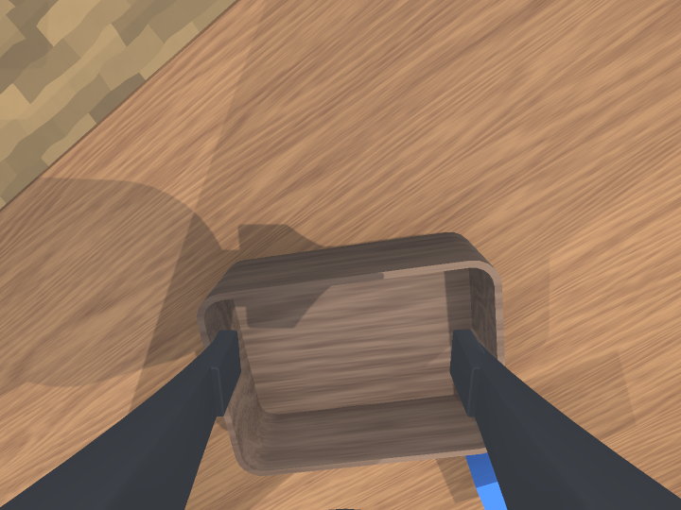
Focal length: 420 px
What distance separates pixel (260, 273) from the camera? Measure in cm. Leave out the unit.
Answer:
24.3
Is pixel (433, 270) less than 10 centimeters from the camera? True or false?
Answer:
false
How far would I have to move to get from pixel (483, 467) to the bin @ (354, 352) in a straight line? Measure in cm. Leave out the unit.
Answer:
10.7
